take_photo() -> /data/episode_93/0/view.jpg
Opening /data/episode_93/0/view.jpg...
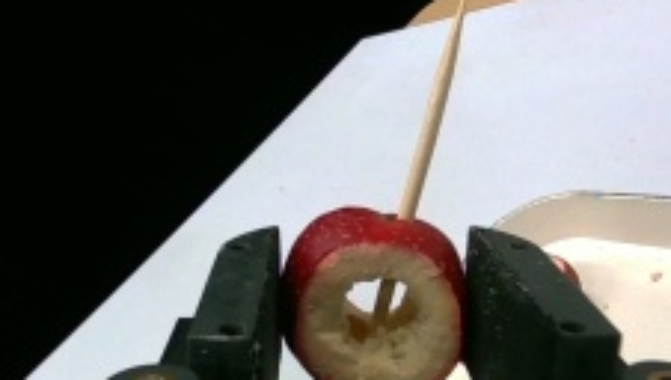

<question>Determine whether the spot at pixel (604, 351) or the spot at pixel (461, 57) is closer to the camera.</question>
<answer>spot at pixel (604, 351)</answer>
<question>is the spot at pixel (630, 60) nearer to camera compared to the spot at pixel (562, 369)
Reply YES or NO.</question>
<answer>NO</answer>
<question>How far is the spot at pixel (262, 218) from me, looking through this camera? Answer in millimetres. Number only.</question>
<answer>448</answer>
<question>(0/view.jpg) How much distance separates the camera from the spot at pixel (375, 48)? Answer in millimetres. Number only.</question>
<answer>588</answer>
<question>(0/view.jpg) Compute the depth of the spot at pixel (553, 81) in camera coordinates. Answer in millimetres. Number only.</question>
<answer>359</answer>
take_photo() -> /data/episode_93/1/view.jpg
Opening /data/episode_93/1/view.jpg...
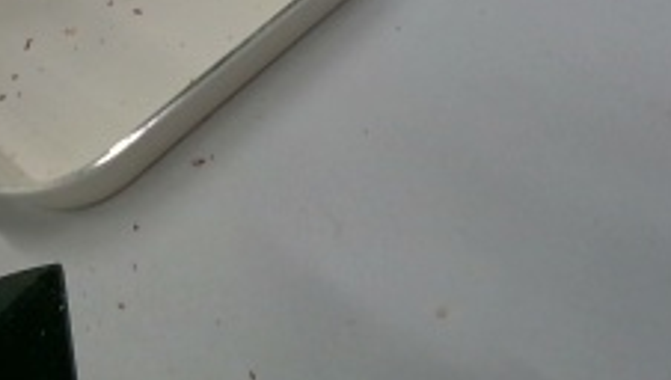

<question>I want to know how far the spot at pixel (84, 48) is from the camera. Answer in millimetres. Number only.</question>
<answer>212</answer>
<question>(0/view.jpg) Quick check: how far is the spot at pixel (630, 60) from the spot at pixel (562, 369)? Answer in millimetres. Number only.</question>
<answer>298</answer>
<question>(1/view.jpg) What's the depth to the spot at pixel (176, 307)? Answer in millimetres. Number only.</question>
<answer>154</answer>
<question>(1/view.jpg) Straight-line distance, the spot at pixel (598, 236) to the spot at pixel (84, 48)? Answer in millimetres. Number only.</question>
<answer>165</answer>
